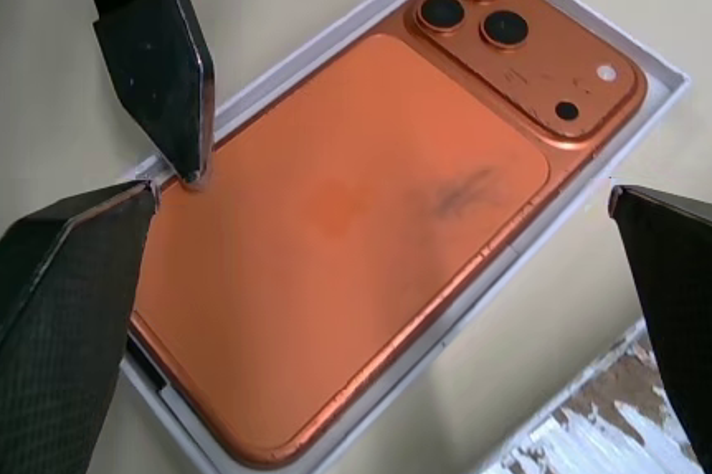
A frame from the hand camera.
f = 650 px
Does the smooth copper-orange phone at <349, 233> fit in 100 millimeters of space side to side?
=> yes
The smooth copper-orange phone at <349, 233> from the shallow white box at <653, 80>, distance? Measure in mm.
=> around 122 millimeters
